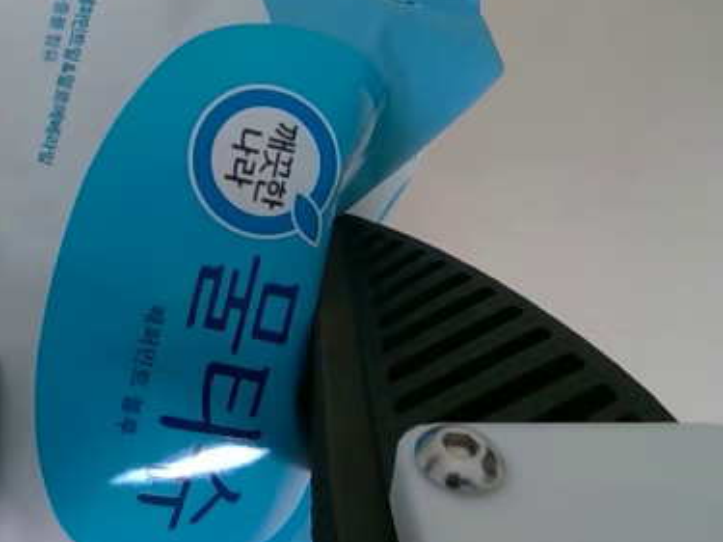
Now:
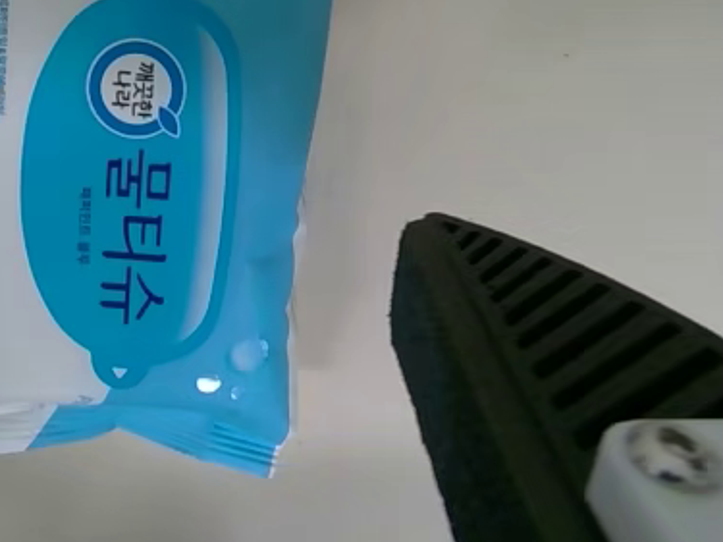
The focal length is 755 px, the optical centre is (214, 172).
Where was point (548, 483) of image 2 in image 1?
on the gripper
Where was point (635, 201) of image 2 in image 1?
hidden
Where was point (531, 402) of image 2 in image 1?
on the gripper
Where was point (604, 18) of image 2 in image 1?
[558, 200]
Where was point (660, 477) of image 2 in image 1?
on the gripper
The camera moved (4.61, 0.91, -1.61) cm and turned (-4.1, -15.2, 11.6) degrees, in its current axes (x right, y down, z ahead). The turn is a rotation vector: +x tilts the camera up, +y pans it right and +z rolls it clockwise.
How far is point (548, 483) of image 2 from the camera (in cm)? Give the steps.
In image 1: it moves with the camera, so can't triangulate
Depth by eye ≈ 7.1 cm
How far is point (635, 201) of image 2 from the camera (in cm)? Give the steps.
In image 1: hidden, so can't triangulate
Depth by eye ≈ 20.8 cm
